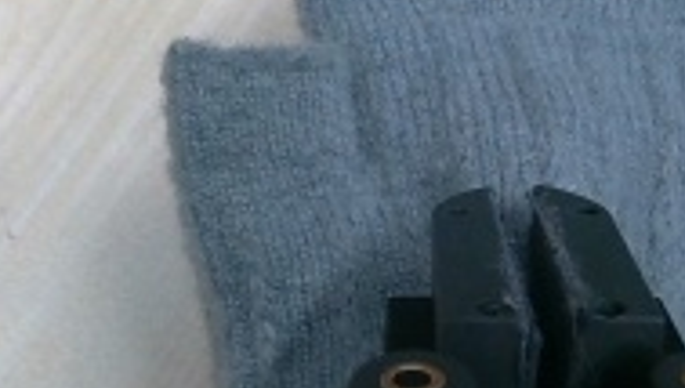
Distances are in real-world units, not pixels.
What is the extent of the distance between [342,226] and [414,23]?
36 millimetres

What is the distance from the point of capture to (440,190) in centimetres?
11.0

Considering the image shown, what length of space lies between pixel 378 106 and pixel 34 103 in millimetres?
88

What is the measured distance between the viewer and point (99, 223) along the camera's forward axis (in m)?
0.16

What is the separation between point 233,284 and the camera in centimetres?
10.9

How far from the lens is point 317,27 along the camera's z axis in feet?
0.41

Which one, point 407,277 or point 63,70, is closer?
point 407,277

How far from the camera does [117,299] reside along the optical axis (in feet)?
0.51

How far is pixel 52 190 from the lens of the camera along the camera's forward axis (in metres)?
0.16

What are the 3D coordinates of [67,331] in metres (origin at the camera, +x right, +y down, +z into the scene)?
(-0.050, 0.025, 0.151)

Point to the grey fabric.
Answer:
[530, 45]

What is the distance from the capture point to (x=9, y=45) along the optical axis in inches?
7.01

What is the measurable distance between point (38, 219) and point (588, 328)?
12.0 cm

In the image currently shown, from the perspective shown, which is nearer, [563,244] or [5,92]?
[563,244]

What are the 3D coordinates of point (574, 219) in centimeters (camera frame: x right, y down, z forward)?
(2.8, 0.3, 9.1)

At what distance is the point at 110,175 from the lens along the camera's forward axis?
0.17 m

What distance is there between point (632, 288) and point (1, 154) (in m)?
0.13

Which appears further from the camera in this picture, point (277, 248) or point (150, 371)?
point (150, 371)
